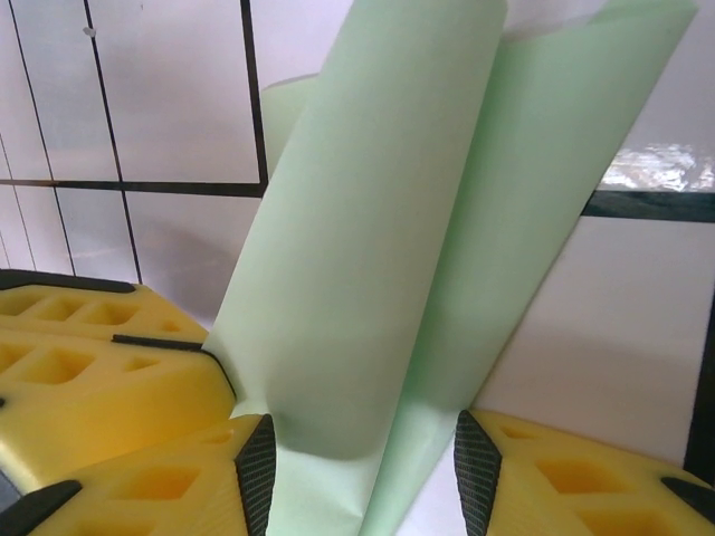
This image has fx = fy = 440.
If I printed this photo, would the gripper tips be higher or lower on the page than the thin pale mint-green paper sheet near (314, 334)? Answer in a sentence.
The gripper tips are lower in the photo.
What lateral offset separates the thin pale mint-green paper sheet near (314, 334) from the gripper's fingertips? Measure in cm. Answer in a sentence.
It's 1.1 centimetres to the left.
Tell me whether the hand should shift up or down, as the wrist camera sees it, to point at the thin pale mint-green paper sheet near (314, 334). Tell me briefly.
Up, toward the thin pale mint-green paper sheet near (314, 334).
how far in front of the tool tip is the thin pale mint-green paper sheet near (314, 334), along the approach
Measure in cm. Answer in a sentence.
The thin pale mint-green paper sheet near (314, 334) is 0.5 centimetres ahead.
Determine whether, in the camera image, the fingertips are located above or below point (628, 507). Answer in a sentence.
The fingertips appear above point (628, 507) in the camera image.
